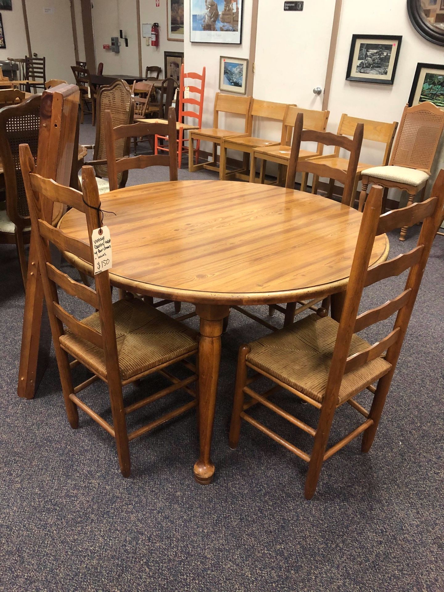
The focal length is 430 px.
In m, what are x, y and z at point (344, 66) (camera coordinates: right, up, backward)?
(1.16, 2.17, -4.04)

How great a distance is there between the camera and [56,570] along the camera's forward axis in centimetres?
123

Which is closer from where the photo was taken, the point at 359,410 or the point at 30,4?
the point at 359,410

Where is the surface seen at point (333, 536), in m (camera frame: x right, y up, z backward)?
(0.35, -0.76, -1.35)

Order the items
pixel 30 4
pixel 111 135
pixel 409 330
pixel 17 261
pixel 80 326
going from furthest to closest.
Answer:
pixel 30 4
pixel 17 261
pixel 409 330
pixel 111 135
pixel 80 326

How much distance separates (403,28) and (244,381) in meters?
3.64

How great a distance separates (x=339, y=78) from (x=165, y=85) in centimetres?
388

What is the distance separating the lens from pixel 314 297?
123 centimetres

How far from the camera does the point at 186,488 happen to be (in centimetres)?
148

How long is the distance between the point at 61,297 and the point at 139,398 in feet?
3.59

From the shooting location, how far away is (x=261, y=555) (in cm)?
129

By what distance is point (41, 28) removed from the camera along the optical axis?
874 cm

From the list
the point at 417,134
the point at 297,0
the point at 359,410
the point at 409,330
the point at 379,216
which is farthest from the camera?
the point at 297,0

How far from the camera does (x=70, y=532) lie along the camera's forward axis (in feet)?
4.36

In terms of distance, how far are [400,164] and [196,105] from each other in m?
3.01

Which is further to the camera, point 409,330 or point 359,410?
point 409,330

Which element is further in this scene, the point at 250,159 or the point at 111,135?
the point at 250,159

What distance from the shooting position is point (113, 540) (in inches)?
51.6

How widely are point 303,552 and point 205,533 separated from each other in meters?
0.31

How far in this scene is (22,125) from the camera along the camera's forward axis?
79.9 inches

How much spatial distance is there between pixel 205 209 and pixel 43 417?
109cm

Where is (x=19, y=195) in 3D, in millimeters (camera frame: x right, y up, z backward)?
(-1011, 499, -2129)

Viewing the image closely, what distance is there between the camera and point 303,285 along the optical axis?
48.3 inches
